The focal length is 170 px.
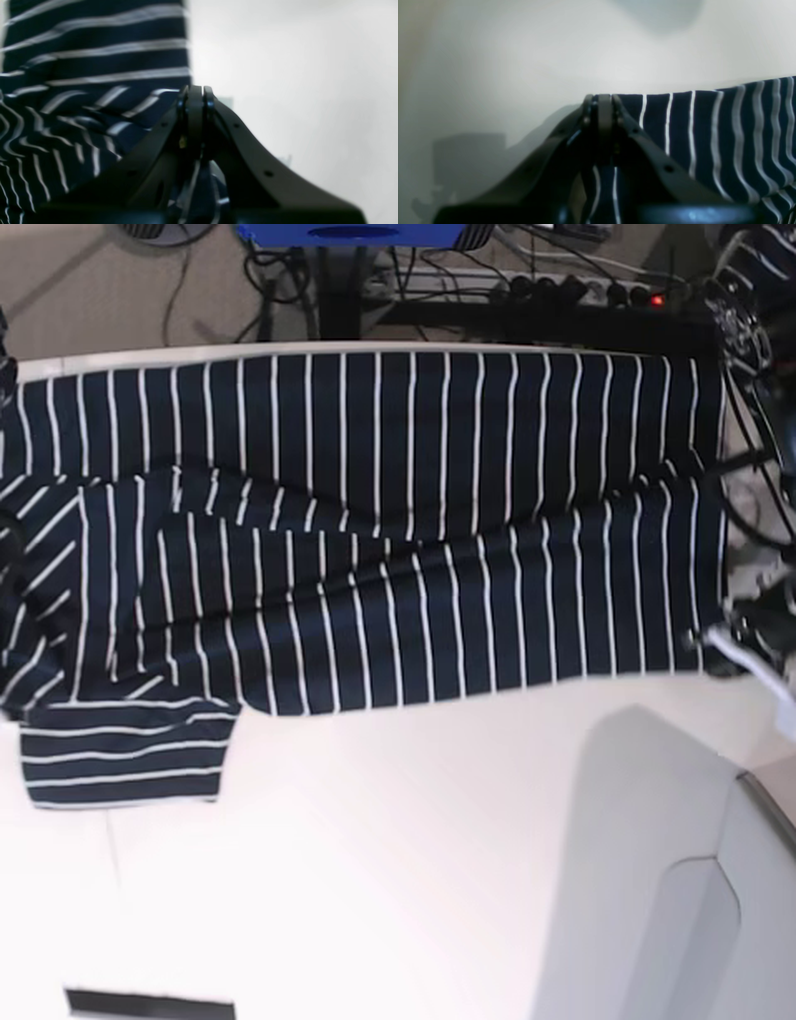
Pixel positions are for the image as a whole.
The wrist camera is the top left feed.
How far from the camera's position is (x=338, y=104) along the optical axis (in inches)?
7.33

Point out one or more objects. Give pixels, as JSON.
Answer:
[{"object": "t-shirt", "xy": [77, 77]}]

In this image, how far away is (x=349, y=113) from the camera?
188 mm
